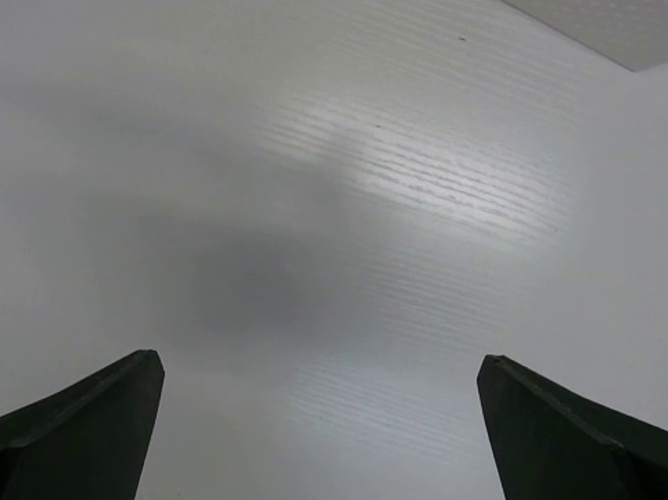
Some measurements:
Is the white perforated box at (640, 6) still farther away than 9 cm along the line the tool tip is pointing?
yes

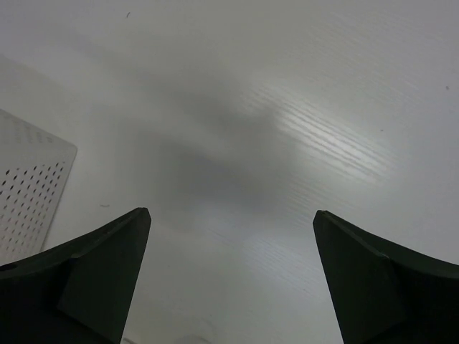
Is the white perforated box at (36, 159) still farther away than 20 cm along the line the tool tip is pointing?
no

